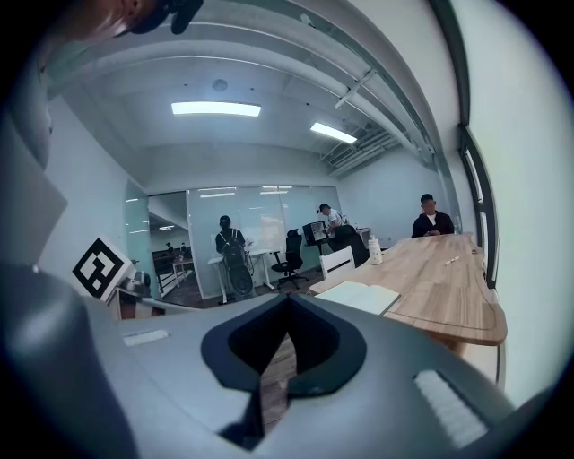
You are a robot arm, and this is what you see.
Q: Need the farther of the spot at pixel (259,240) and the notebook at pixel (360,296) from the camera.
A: Farther: the spot at pixel (259,240)
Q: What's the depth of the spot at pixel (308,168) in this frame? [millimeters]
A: That's 3800 mm.
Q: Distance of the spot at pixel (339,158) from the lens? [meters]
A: It's 3.612 m away.
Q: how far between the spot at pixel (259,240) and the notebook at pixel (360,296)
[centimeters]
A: Around 277.8 cm.
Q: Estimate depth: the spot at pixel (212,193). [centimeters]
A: 270.5 cm, roughly.
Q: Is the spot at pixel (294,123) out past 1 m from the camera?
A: yes
